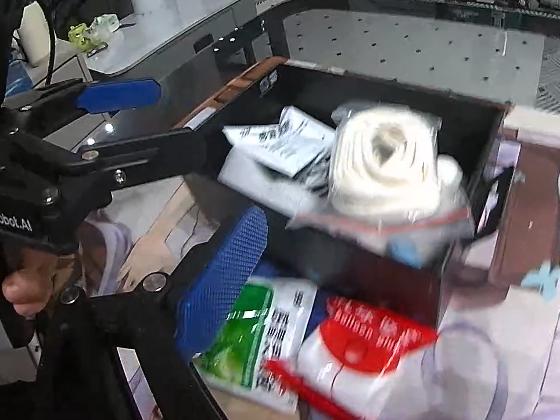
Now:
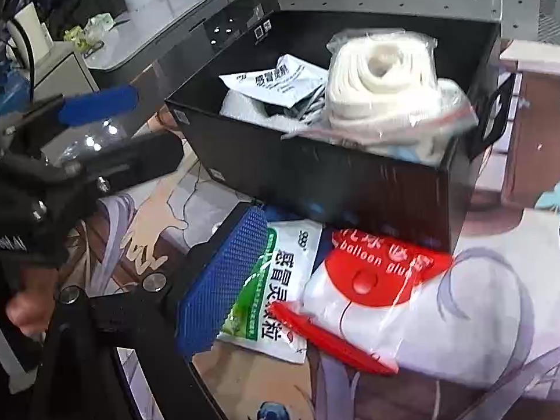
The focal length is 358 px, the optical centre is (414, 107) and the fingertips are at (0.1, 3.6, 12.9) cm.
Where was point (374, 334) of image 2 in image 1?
[362, 398]
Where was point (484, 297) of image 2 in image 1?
[464, 371]
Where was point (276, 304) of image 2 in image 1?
[271, 360]
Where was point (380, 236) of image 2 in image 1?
[373, 307]
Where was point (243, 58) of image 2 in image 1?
[246, 110]
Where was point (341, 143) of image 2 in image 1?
[341, 237]
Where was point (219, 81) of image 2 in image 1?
[222, 135]
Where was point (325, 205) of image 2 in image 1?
[321, 273]
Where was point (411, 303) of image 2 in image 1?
[397, 372]
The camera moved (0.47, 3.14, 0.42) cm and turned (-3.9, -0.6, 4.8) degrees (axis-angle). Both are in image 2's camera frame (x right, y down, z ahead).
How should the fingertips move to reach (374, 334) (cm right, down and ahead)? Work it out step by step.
Same point in image 1: (362, 398)
Lens distortion: too large to triangulate
Estimated depth ~ 13.0 cm
Right of the camera ~ -1.7 cm
Down from the camera ~ 9.7 cm
From the fingertips = (right, down, depth) - fingertips = (-1.7, 9.7, 13.0) - (0.1, 3.6, 12.9) = (-1.8, 6.1, 0.1) cm
Would closing now pinch that exact spot? no
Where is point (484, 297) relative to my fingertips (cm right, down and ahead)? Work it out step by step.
Same point in image 1: (464, 371)
Lens distortion: too large to triangulate
Estimated depth ~ 15.3 cm
Right of the camera ~ 3.4 cm
Down from the camera ~ 9.1 cm
From the fingertips = (right, down, depth) - fingertips = (3.4, 9.1, 15.3) - (0.1, 3.6, 12.9) = (3.3, 5.5, 2.4) cm
Would closing now pinch that exact spot? no
